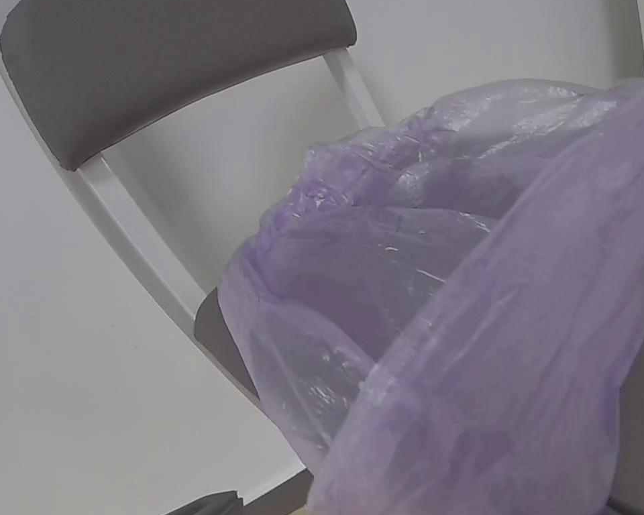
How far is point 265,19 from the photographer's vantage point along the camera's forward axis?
0.360m

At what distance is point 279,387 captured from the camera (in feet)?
0.437

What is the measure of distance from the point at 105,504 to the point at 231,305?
0.515 m

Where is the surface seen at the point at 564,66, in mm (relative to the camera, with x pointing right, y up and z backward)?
(603, 544, -737)

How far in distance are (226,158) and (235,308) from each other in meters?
0.485

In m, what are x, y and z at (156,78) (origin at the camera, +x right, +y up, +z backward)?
(-0.156, 0.168, -0.305)

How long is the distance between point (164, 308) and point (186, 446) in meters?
0.215

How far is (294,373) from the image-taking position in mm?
129

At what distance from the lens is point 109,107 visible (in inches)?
11.19

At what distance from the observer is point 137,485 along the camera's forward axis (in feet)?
1.420

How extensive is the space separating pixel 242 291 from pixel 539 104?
26.2 centimetres

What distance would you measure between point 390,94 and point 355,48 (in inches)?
4.40

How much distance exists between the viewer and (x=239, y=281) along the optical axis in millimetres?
195

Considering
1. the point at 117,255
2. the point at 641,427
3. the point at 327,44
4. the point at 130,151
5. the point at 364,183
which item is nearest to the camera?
the point at 641,427

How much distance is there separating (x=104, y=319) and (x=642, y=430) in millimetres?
449

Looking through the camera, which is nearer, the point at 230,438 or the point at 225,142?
the point at 230,438

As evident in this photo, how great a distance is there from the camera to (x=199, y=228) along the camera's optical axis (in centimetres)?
63.4

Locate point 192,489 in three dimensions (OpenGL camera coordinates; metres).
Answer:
(-0.220, -0.350, -0.462)

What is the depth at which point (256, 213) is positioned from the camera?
2.157ft

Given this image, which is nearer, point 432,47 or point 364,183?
point 364,183

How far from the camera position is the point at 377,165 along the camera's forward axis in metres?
0.282

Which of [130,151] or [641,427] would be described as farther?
[130,151]

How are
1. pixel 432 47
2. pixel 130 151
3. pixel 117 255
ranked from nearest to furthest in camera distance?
pixel 117 255, pixel 130 151, pixel 432 47
